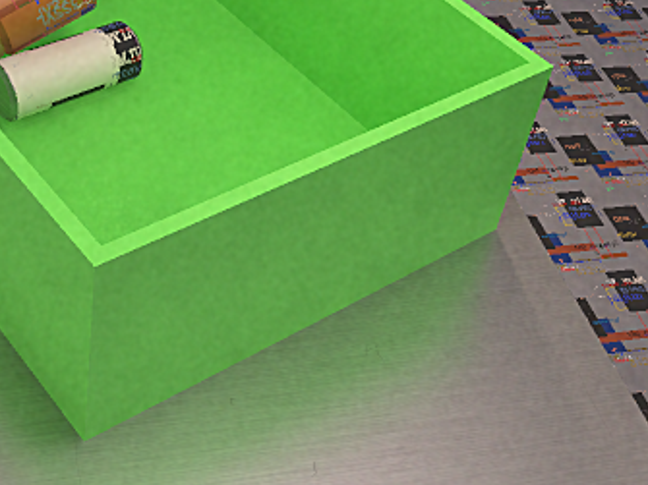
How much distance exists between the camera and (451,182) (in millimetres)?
952

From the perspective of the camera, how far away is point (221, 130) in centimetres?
108.7

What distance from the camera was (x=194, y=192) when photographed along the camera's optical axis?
102.6 centimetres

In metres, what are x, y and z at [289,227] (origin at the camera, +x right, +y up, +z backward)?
(-0.023, 0.011, -0.838)

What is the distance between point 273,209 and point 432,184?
0.167 meters

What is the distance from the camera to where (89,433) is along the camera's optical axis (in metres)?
0.839

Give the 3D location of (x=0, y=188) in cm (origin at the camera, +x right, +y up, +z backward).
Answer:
(-20.8, 3.5, -79.4)

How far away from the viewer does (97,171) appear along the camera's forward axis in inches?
40.34

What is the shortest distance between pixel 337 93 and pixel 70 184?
26.7 cm

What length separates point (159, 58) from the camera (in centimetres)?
114.5

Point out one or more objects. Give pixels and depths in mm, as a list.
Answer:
- can (62, 70): 1040 mm

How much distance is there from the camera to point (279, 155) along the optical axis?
1076mm

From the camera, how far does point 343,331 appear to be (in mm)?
950
